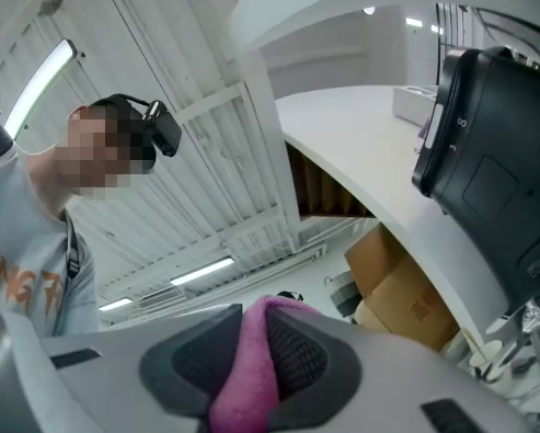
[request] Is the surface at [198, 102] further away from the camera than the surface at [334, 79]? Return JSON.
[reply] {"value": false}
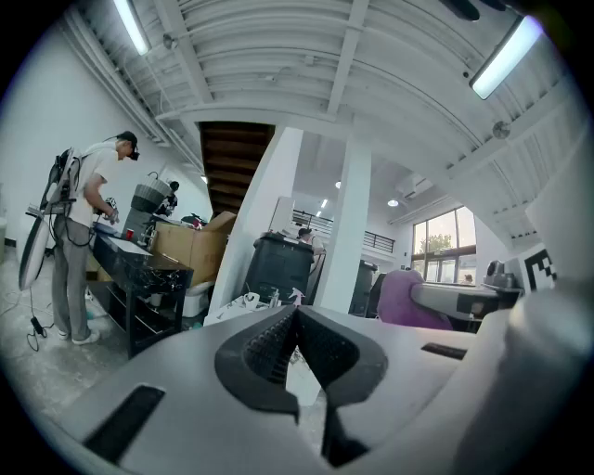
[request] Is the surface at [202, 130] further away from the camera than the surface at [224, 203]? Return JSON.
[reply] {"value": false}
